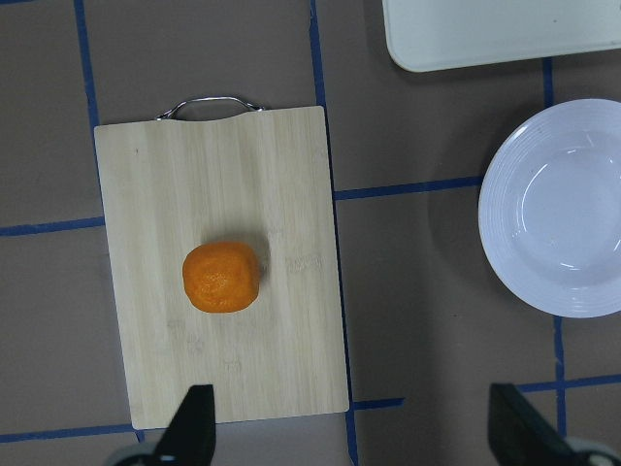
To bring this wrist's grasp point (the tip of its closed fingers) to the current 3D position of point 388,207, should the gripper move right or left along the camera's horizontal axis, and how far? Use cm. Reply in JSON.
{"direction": "right", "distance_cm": 6.9}

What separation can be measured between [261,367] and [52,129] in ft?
1.122

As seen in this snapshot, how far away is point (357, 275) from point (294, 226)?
0.088 m

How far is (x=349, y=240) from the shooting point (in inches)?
19.35

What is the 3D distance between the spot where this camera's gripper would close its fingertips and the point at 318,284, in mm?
327

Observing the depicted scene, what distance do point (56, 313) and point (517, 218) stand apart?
0.512 meters

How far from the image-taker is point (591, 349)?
19.75 inches

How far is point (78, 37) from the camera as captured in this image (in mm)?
473

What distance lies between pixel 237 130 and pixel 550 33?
1.121 ft

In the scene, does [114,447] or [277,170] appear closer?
[277,170]

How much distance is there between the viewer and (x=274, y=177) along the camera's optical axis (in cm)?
47.7

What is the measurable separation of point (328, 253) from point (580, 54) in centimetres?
33.7

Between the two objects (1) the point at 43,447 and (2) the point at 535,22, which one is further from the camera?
(1) the point at 43,447

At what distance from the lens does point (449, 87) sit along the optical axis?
0.475 metres

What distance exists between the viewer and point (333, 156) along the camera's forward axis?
48.3cm

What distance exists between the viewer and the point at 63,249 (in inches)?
19.50

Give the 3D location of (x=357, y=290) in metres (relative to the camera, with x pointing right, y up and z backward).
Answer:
(0.049, -0.062, -0.497)

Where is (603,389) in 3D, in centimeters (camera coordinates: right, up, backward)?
(32.7, -17.5, -50.6)

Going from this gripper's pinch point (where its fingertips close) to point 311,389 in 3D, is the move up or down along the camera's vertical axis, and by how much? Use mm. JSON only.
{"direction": "down", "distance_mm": 114}

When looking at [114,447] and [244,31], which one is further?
[114,447]

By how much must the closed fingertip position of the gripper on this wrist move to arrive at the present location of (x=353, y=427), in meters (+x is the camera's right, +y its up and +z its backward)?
(0.034, -0.162, -0.351)

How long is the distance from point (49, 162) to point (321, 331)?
348mm

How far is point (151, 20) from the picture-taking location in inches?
18.54

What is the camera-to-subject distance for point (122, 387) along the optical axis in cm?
51.0

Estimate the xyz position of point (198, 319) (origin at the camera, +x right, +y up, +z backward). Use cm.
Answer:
(-12.5, -9.3, -49.1)
